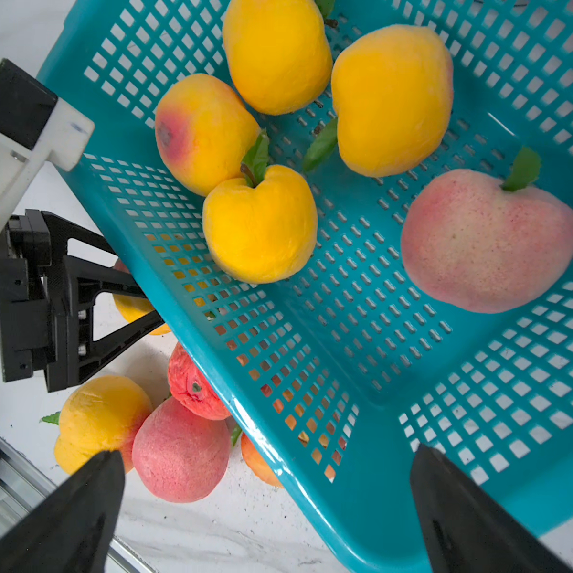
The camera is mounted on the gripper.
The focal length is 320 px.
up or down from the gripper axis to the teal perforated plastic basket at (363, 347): down
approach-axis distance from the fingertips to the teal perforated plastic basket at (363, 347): 0.139 m
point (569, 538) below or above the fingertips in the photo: below
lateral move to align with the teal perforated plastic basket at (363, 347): right: 0.072 m
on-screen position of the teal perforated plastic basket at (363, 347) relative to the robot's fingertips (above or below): above
